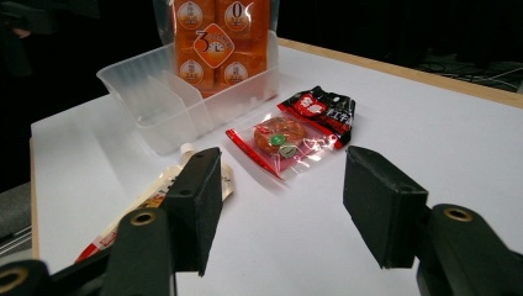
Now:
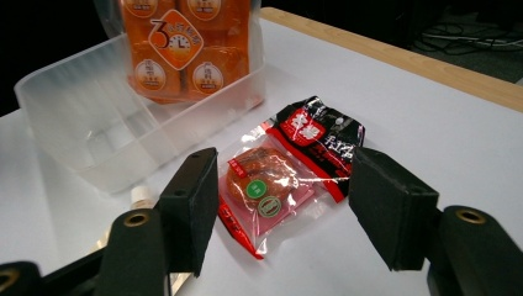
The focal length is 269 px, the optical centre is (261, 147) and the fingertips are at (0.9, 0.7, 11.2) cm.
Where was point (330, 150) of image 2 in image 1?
[330, 118]
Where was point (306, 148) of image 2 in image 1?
[312, 117]
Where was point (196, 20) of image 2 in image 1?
[230, 31]
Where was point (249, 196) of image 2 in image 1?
[272, 144]
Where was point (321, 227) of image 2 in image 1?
[327, 165]
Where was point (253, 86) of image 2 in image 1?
[269, 81]
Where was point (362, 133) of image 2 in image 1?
[353, 104]
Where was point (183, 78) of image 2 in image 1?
[216, 74]
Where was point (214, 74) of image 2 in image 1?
[240, 71]
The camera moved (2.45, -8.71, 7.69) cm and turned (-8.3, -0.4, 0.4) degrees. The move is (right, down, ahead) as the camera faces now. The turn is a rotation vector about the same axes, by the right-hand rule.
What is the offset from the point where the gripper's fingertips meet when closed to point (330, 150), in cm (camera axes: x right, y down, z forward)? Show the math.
In image 1: (330, 118)
Lens distortion: small
With the camera's turn undone = (330, 118) rotated by (8.3, 0.4, -0.4) degrees = (334, 77)
Parallax in y = 77 - 150 = -73 px
Pixels from centre = 77 - 147 = -70 px
Depth = (focal length * move down - pixels from centre * move ahead) / parallax = (269 * (-8.71) - (-70) * 7.69) / (-73) = (-2342.99 - (-538.3)) / (-73) = -1804.69 / (-73) = 24.7 cm
Right of the camera = (x - centre x) * depth / focal length = (330 - 261) * 24.7 / 269 = 6.3 cm
Down from the camera = (y - centre y) * depth / focal length = (150 - 147) * 24.7 / 269 = 0.3 cm
Offset = (right, down, depth) - fingertips = (6.3, 0.3, 24.7) - (0.9, 0.7, 11.2) = (5.4, -0.4, 13.5) cm
Would closing now pinch that exact spot? no
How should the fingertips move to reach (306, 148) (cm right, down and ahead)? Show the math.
In image 1: (312, 117)
Lens distortion: small
With the camera's turn undone = (312, 117) rotated by (8.3, 0.4, -0.4) degrees = (315, 76)
Parallax in y = 76 - 148 = -72 px
Pixels from centre = 76 - 147 = -71 px
Depth = (focal length * move down - pixels from centre * move ahead) / parallax = (269 * (-8.71) - (-71) * 7.69) / (-72) = (-2342.99 - (-545.99)) / (-72) = -1797 / (-72) = 25.0 cm
Right of the camera = (x - centre x) * depth / focal length = (306 - 261) * 25.0 / 269 = 4.2 cm
Down from the camera = (y - centre y) * depth / focal length = (148 - 147) * 25.0 / 269 = 0.1 cm
Offset = (right, down, depth) - fingertips = (4.2, 0.1, 25.0) - (0.9, 0.7, 11.2) = (3.3, -0.6, 13.8) cm
Would closing now pinch that exact spot? no
